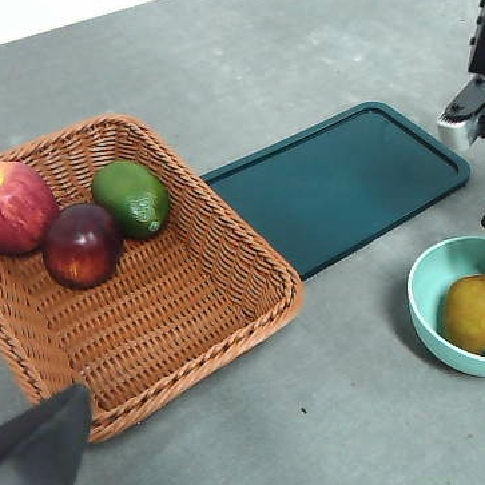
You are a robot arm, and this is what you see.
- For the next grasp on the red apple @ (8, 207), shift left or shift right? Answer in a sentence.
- I'd say left.
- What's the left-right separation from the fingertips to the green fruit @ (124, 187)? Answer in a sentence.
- It comes to 6.4 inches left.
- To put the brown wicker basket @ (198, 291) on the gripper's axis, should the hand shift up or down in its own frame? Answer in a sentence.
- Move the gripper down.
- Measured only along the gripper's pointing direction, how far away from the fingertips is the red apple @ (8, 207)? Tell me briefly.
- About 13.9 inches, forward only.
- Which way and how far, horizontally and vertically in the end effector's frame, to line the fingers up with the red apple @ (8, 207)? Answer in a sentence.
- Shift 9.5 inches left and 2.5 inches down.
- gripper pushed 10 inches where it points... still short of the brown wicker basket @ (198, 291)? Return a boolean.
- true
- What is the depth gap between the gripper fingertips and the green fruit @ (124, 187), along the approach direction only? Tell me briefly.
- Roughly 15.4 inches ahead of the tips.
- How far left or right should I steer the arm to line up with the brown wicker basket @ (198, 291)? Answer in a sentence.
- My estimate is 4.0 inches left.
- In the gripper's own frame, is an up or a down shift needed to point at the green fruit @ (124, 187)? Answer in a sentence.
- The gripper should go down.
